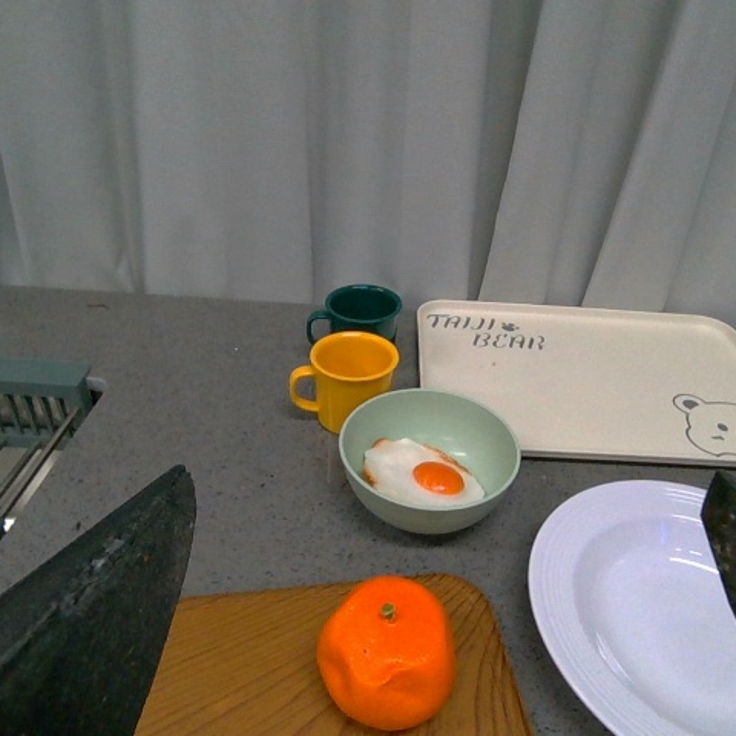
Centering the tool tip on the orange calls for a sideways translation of 0.011 metres to the left.
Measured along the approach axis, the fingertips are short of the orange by 0.113 metres.
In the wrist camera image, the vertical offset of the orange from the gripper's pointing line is 0.200 metres down.
